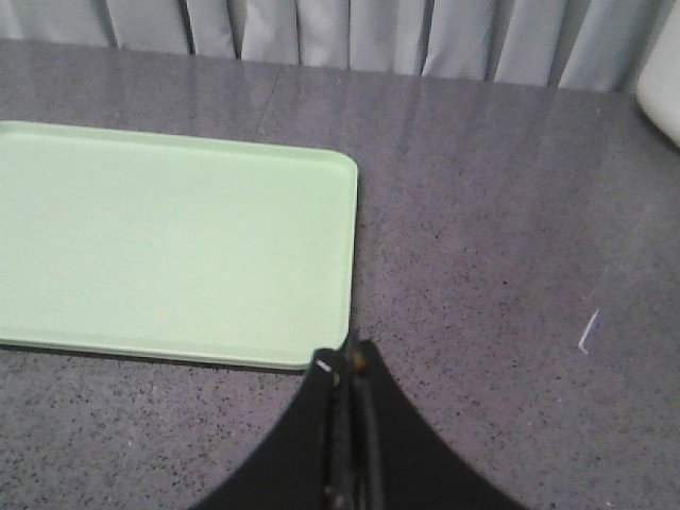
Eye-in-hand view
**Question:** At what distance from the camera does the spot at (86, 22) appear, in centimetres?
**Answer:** 72.1

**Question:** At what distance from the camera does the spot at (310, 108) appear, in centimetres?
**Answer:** 62.2

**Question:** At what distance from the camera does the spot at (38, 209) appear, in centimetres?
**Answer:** 43.7

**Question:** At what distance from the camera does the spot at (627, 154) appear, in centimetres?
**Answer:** 58.2

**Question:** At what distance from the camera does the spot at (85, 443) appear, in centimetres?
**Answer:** 29.1

